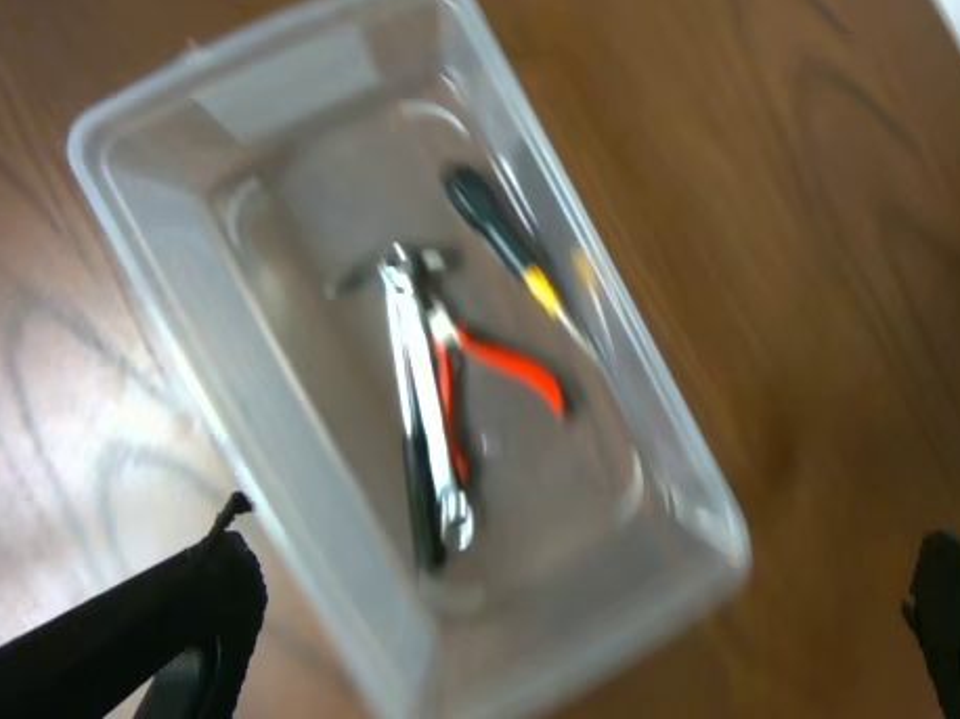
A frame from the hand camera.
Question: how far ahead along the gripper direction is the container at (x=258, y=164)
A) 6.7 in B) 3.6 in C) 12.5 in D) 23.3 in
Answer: C)

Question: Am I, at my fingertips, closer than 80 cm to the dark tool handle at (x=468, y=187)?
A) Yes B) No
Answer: A)

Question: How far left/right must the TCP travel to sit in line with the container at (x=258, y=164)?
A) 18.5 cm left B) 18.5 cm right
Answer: A)

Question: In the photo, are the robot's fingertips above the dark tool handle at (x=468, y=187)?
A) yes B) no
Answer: B)

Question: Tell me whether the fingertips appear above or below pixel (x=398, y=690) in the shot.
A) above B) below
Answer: A)

